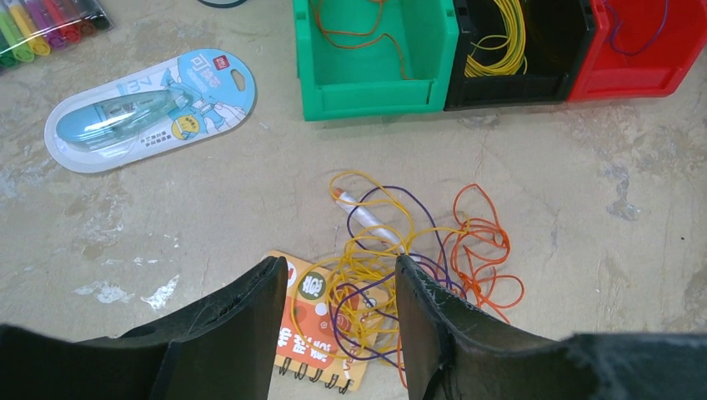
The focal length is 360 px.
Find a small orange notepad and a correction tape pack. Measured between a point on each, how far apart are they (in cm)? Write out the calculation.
Small orange notepad: at (339, 372), depth ≈ 27.3 cm
Correction tape pack: at (183, 100), depth ≈ 29.8 cm
Offset across the image ≈ 25.3 cm
Depth offset = 29.8 − 27.3 = 2.5 cm
Straight-line distance = √(offset across the image² + depth offset²) = √(25.3² + 2.5²) = 25.4 cm
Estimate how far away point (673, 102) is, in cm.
38.4
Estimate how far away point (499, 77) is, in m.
0.304
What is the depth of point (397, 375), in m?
0.289
